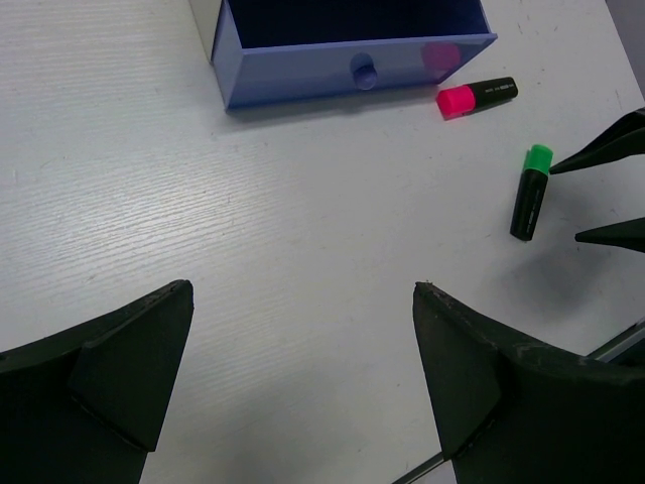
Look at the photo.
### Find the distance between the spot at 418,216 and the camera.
36.5 centimeters

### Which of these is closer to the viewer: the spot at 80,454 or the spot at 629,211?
the spot at 80,454

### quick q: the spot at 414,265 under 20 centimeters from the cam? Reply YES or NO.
NO

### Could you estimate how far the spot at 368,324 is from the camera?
32.9 centimeters

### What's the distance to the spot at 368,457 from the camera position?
31.1 centimeters

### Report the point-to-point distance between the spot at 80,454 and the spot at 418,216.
32.6 centimeters

